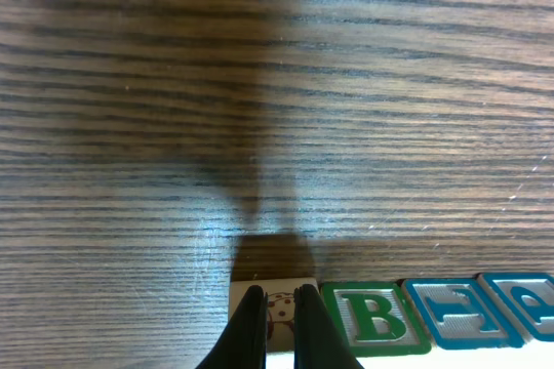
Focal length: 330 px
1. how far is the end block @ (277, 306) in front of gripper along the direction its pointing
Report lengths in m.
0.005m.
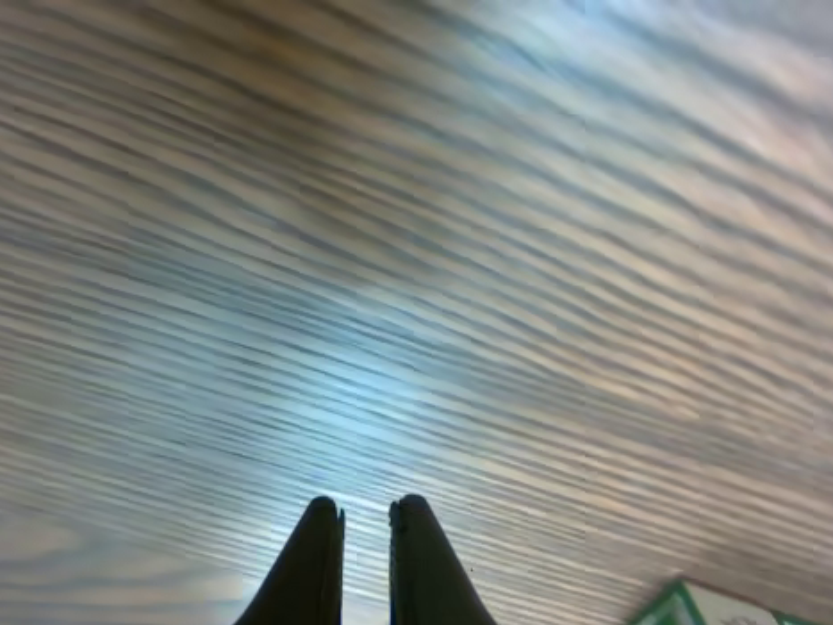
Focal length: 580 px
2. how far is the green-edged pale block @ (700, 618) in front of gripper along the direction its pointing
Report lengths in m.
0.036m.
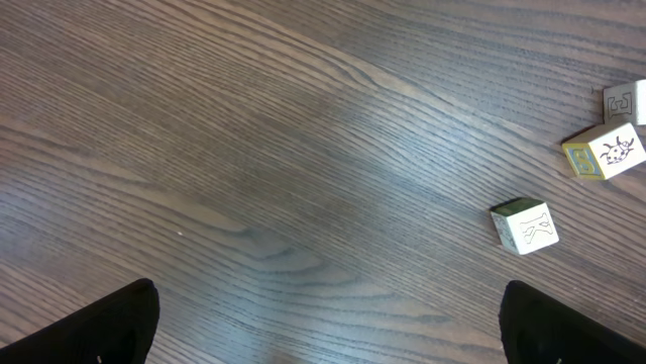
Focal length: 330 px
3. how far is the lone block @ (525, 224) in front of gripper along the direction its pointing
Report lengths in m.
0.125m.
